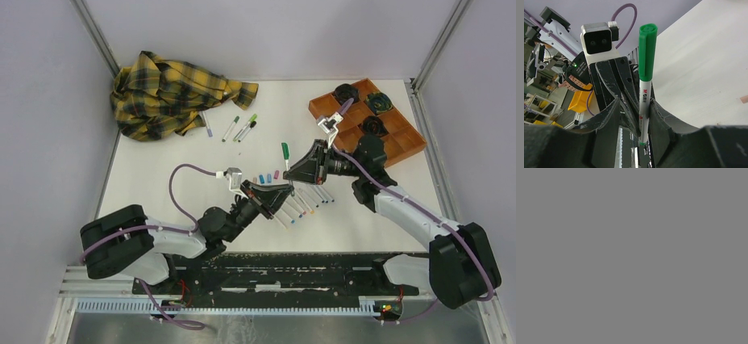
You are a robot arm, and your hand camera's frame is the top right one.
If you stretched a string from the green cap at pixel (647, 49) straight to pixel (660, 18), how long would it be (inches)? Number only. 27.1
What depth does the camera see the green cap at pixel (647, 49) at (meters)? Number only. 0.089
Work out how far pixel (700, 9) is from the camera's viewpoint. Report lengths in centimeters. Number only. 58.6
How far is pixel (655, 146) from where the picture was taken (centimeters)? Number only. 10.2
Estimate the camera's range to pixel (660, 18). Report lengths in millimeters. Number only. 692
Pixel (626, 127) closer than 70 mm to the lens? no
